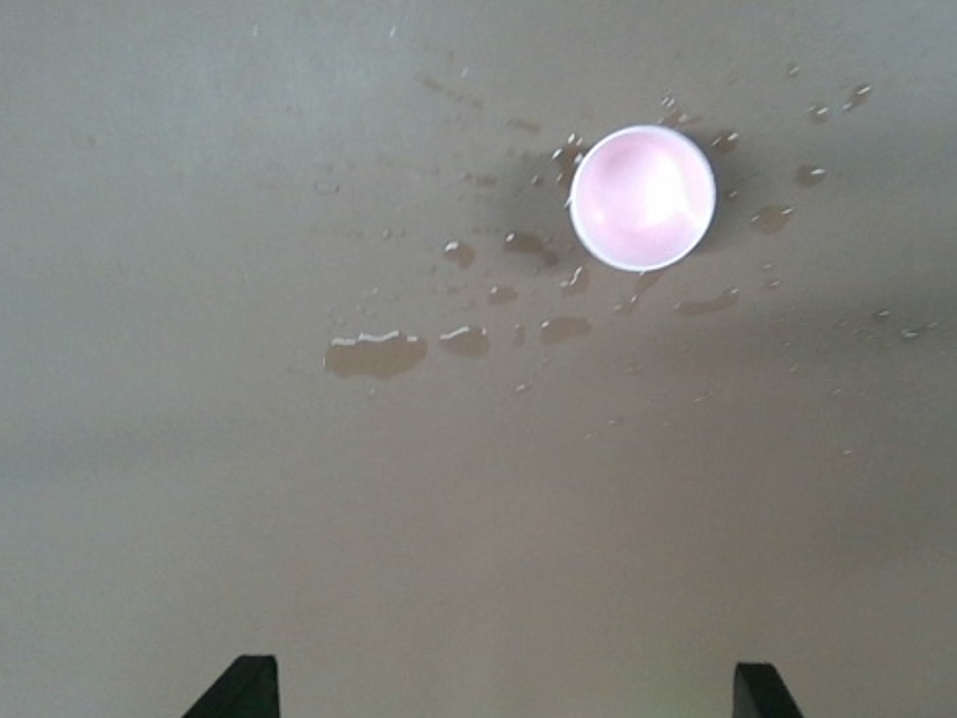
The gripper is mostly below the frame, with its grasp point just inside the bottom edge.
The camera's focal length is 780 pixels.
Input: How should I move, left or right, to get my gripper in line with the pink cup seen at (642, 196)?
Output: I'm going with right.
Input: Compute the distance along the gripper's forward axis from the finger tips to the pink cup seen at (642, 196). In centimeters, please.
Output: 28.9 cm in the pointing direction.
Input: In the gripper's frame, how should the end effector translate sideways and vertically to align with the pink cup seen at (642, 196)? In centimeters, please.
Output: The gripper should go 5.9 cm right and 16.1 cm up.
